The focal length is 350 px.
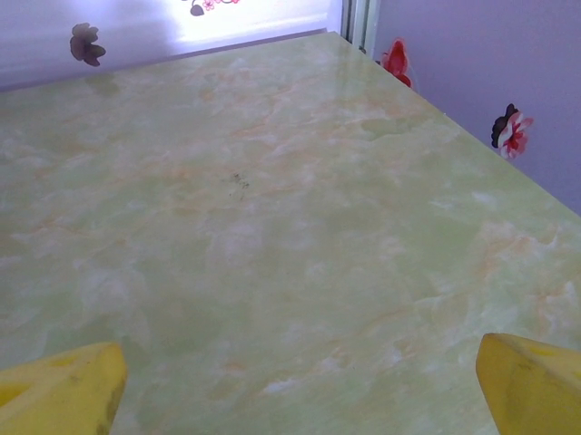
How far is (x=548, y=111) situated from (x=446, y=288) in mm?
192

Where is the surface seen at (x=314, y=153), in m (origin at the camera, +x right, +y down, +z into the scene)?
(0.016, -0.049, 0.266)

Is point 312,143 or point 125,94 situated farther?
point 125,94

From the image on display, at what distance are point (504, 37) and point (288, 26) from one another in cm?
24.5

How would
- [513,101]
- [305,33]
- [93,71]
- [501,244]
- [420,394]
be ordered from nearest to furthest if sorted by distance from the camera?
[420,394]
[501,244]
[513,101]
[93,71]
[305,33]

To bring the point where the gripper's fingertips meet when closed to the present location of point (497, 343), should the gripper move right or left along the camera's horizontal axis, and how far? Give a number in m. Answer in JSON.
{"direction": "right", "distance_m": 0.048}

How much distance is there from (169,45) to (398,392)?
1.344ft

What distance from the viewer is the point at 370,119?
0.297m

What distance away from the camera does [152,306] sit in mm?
182

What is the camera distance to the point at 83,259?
0.668ft

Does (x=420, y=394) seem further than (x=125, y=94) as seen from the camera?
No

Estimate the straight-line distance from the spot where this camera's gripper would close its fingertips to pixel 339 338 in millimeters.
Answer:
81

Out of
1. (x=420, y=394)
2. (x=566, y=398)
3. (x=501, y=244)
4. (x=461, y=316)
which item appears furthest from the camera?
(x=501, y=244)

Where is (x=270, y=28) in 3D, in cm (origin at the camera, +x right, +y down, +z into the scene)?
(-2.7, -23.0, 42.6)

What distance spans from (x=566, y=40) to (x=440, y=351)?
0.242m

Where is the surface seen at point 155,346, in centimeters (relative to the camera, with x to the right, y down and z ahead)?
(-6.6, 6.1, 16.8)

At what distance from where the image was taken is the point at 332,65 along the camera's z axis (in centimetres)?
36.7

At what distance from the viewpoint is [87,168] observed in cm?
26.1

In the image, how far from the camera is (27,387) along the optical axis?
69 millimetres

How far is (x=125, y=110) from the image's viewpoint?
0.317 m

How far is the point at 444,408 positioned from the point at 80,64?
44.5cm

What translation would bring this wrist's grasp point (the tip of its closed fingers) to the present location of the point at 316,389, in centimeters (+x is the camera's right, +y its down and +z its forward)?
(0.8, 3.8, 6.1)

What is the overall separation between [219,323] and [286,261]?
50 millimetres

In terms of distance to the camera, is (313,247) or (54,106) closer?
(313,247)

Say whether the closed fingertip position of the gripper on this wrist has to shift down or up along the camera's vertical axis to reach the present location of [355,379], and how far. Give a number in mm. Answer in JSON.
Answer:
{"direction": "down", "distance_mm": 35}

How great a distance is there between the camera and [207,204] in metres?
0.232

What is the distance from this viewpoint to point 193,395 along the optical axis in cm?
15.2
